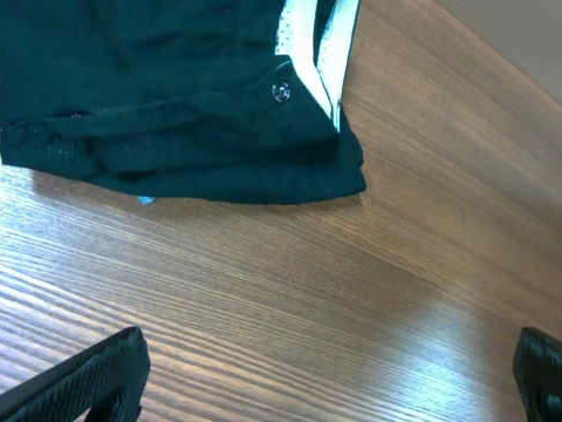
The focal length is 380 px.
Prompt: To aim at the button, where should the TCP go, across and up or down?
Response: 3.9 cm to the left, 3.0 cm up

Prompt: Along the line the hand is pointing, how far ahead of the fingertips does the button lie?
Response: 21.8 cm

